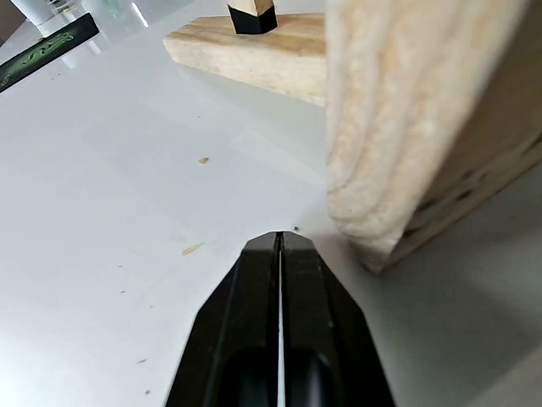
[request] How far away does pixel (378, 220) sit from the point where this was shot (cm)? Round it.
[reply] 8 centimeters
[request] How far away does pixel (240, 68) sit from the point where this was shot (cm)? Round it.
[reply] 18 centimeters
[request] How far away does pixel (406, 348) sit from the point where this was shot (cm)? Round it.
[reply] 8 centimeters
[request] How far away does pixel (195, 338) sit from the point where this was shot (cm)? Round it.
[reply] 6 centimeters
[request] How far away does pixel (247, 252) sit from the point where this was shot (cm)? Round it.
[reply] 8 centimeters
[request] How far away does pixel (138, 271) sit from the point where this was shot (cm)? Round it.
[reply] 11 centimeters
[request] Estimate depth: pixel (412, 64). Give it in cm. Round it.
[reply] 5 centimeters
